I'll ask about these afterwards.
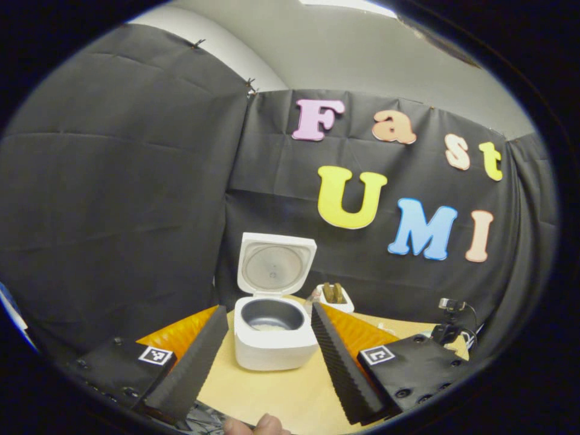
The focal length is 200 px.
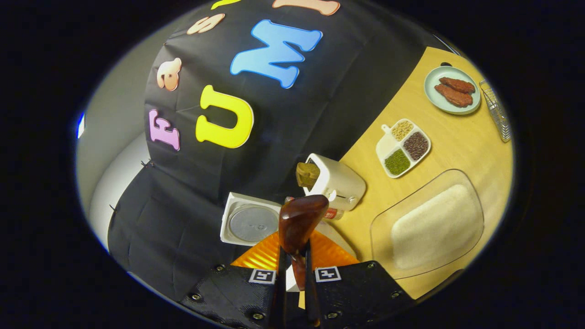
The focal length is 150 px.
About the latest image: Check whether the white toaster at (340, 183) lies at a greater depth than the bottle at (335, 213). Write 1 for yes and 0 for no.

0

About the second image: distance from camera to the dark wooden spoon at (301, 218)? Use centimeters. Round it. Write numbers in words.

eight centimetres

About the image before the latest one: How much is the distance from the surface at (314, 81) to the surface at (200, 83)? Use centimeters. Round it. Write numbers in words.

two hundred fifty-nine centimetres

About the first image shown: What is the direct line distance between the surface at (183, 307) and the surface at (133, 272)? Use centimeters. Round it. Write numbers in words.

forty-two centimetres

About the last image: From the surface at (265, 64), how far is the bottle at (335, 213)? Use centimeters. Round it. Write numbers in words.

sixty-eight centimetres

